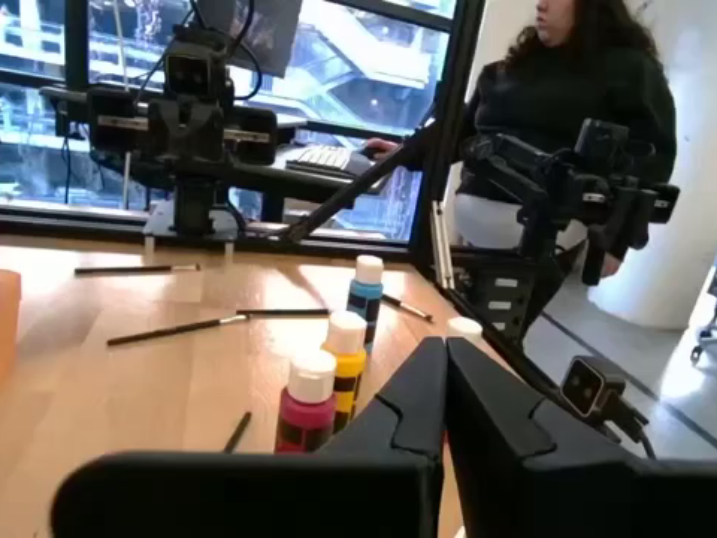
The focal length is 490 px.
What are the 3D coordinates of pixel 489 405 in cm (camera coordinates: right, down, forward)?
(2.0, 2.0, 7.1)

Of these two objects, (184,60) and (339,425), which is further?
(184,60)

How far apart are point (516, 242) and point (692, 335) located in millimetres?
2936

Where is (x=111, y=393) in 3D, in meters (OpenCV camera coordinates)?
(-0.191, 0.097, 0.387)

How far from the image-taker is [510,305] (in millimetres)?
887

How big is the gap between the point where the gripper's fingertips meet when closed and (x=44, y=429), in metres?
0.340

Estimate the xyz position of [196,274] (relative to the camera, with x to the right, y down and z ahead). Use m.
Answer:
(-0.206, 0.007, 0.636)

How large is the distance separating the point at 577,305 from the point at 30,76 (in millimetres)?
3793

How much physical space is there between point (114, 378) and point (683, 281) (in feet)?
11.657

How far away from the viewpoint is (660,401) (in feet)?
7.287

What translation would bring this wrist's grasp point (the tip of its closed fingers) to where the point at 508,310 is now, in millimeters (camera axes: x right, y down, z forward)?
(264, 57, 780)

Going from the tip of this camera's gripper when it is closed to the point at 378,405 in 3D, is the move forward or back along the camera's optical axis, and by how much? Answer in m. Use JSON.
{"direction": "back", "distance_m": 0.036}

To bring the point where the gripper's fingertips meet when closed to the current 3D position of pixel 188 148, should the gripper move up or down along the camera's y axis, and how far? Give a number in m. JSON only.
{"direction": "up", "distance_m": 0.143}

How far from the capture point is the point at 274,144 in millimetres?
563

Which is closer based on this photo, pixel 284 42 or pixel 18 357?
pixel 18 357

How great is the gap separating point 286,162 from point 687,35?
3092 mm

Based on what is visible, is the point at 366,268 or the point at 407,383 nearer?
the point at 407,383

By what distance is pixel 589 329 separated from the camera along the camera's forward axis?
9.666 ft

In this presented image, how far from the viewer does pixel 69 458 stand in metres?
0.320

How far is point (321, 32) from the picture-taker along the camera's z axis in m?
3.190

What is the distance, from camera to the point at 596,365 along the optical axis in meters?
0.433

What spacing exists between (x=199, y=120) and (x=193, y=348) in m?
0.233

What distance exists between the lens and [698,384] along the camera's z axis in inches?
95.85

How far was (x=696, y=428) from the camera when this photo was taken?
203.0 cm

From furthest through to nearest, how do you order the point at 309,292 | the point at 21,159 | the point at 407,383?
the point at 21,159, the point at 309,292, the point at 407,383

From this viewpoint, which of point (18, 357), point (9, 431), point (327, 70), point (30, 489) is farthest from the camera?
point (327, 70)

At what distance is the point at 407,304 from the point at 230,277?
0.771 feet
